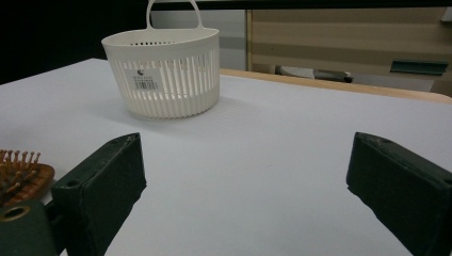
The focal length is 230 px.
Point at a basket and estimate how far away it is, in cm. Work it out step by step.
Pixel: (164, 75)
Edges: (108, 59), (219, 59)
Size in pixels = 219 − 108 = 111 px
True size ≈ 14.4 cm
Distance = focal length × true size / size in pixels = 230 × 14.4 / 111 = 29.8 cm
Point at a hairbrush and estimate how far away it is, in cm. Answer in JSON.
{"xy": [18, 173], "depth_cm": 19.1}
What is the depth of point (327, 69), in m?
1.351
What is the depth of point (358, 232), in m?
0.163
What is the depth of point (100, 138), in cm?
28.9
